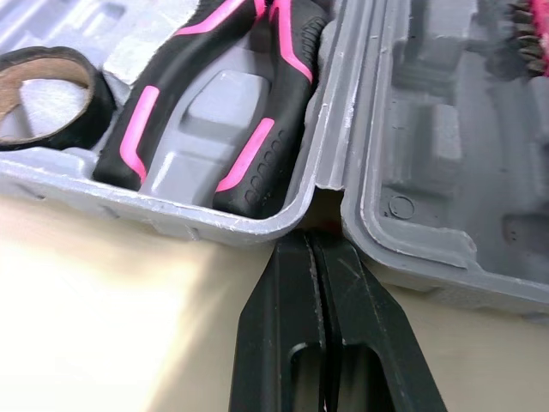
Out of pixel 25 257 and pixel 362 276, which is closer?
pixel 362 276

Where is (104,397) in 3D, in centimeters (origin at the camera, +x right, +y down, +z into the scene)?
(-4.0, 4.5, 7.9)

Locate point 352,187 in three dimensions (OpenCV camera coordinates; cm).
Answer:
(1.9, -0.5, 8.6)

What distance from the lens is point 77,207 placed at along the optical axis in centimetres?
9.6

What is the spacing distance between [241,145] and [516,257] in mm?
85

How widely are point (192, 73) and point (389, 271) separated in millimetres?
87

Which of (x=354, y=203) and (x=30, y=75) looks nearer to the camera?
(x=354, y=203)

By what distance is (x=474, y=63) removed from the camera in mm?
128

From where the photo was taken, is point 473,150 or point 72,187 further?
point 473,150

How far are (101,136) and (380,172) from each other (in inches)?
3.37

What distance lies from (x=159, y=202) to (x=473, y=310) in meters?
0.085

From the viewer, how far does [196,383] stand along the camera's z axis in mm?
81

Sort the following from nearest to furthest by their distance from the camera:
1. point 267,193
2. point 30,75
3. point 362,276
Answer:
point 362,276, point 267,193, point 30,75

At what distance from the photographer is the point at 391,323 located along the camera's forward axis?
0.062m

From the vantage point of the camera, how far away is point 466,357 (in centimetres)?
8.4

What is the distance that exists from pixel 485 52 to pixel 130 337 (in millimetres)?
158

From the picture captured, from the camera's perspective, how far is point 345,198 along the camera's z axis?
8.4cm

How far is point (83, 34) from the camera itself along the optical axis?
12.9cm

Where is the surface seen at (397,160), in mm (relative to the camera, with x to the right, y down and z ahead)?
(38, -14, 105)

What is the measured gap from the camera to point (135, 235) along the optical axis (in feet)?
0.318

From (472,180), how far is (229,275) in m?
0.079

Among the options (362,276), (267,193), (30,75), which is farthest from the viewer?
(30,75)

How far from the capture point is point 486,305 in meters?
0.083
